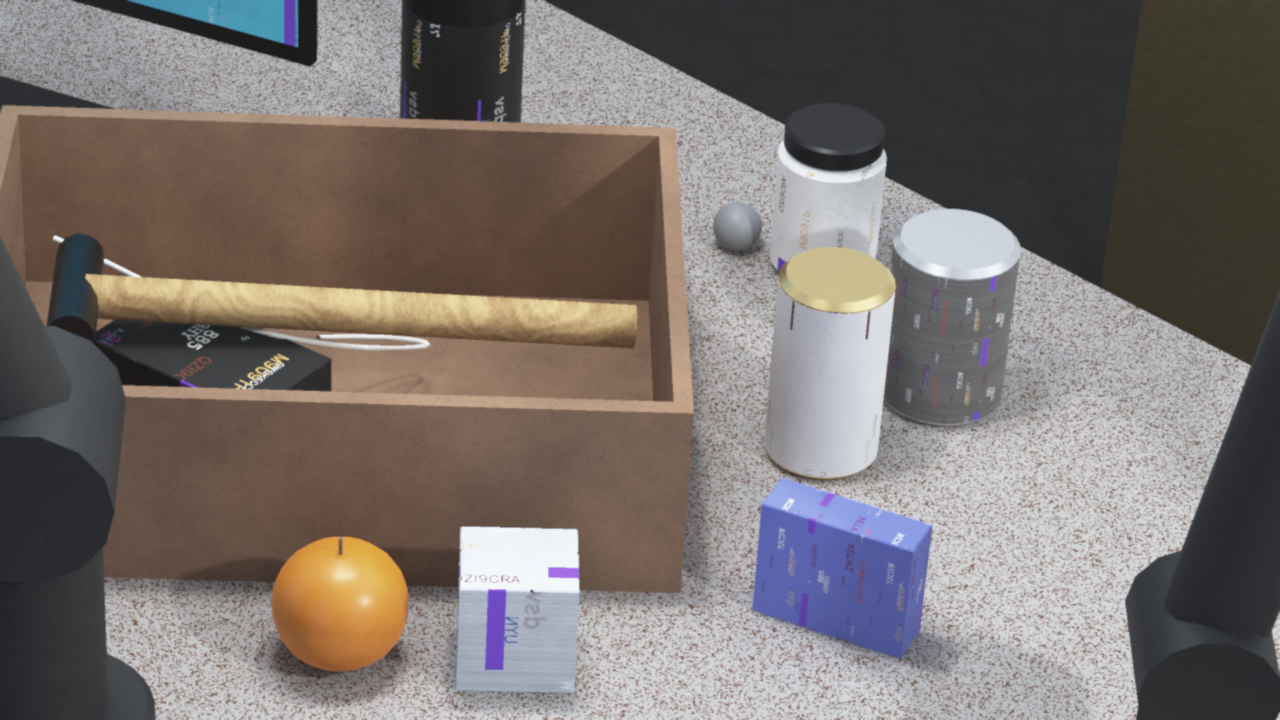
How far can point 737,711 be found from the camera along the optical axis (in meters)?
1.930

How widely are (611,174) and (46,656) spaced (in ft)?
1.819

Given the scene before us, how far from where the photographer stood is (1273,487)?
172.3 centimetres

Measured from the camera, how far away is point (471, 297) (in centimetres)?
205.7

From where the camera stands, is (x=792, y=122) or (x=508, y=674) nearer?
(x=508, y=674)

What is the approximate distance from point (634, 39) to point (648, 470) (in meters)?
1.965

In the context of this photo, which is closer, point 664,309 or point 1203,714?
point 1203,714

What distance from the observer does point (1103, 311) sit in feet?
7.457

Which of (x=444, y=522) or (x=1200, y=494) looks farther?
(x=1200, y=494)

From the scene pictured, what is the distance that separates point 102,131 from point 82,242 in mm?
126

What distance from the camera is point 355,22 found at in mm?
2530

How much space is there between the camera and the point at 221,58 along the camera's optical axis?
2478 mm

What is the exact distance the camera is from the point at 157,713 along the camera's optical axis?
190.3cm

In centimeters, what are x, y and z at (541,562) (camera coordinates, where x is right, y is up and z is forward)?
(-5.1, -10.6, 191.6)

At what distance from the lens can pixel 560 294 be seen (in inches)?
88.43

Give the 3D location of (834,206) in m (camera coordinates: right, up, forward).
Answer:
(0.119, 0.094, 2.236)

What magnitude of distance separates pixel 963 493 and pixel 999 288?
0.393 feet
